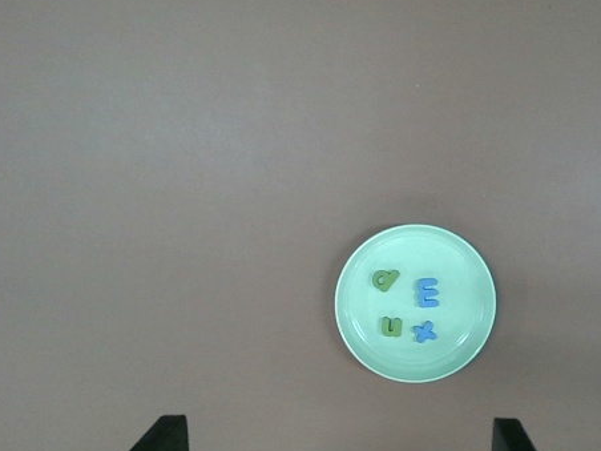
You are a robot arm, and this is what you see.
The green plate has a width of 7.8 inches.
